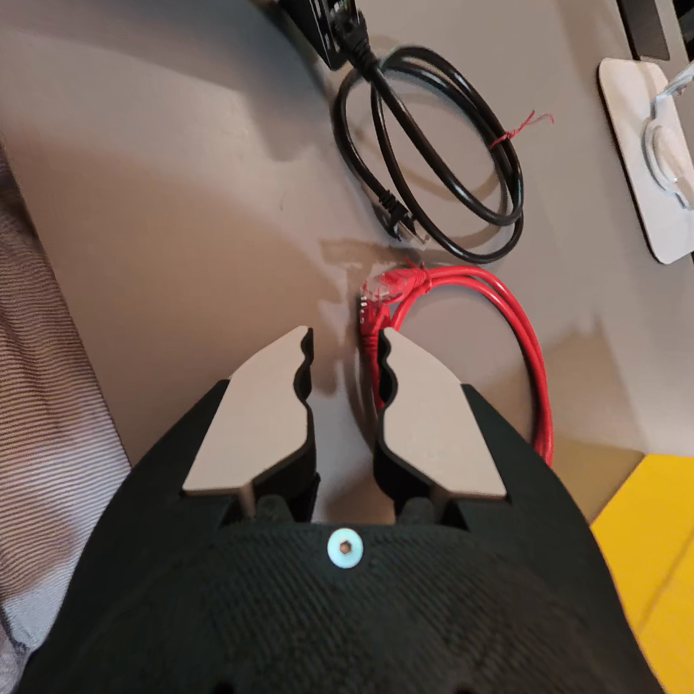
The spot at (547, 458) and the smooth grey table near (169, 225): which one is nearer to the camera? the smooth grey table near (169, 225)
Next, the distance between the spot at (33, 281) and the spot at (51, 465). roughly 116 mm
The spot at (51, 465) is how far from the camera? roughly 168 mm
